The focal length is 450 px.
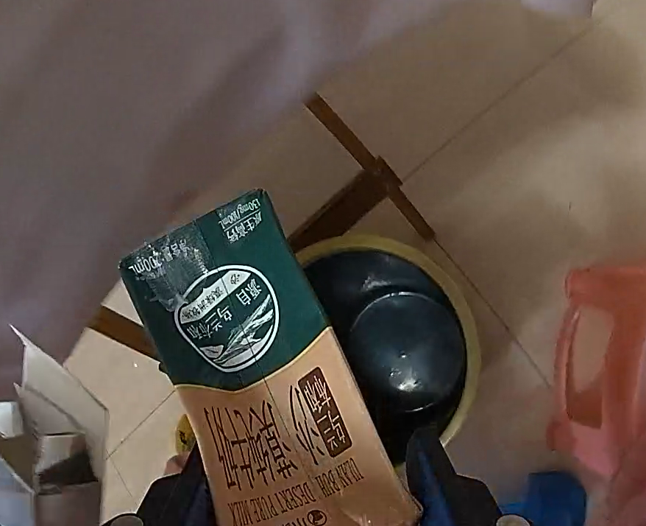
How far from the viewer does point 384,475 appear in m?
0.101

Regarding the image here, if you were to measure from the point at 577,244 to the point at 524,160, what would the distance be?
15.1cm

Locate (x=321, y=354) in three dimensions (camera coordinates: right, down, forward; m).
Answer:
(0.000, 0.024, 0.120)

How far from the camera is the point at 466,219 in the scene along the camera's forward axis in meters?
0.669

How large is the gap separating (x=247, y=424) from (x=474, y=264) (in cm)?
59.9

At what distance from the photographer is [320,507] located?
0.099 metres

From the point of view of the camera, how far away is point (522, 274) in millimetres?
631

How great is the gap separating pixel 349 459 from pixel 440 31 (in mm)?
785

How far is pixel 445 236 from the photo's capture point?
0.677m

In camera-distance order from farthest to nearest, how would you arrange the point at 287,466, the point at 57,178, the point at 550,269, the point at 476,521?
the point at 550,269
the point at 57,178
the point at 287,466
the point at 476,521

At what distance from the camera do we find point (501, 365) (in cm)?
62.7

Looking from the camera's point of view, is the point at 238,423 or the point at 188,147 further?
the point at 188,147

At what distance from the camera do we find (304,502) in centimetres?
10.0

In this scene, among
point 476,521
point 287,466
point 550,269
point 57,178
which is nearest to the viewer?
point 476,521

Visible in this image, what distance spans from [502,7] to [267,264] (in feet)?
2.569

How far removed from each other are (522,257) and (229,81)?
576 mm

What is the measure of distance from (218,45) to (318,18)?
4.2 cm

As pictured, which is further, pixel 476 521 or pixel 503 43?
pixel 503 43

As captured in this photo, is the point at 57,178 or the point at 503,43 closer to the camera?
the point at 57,178

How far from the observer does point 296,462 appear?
107mm

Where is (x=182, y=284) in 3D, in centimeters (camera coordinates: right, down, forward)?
(-4.4, 0.6, 13.7)

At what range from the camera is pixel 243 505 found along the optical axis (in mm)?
98

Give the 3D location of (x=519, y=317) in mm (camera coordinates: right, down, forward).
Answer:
(290, 74, 626)
